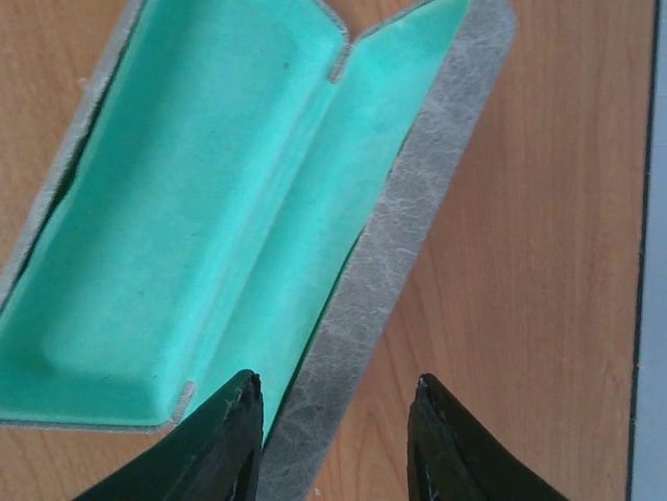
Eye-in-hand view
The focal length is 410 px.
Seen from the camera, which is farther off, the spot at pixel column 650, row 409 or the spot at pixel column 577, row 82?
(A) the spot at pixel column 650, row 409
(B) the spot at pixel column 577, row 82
(A) the spot at pixel column 650, row 409
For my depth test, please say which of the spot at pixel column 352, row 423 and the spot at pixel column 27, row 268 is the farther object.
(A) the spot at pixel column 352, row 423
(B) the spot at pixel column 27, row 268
(A) the spot at pixel column 352, row 423
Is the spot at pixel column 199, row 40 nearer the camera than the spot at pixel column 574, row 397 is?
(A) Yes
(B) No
(A) Yes
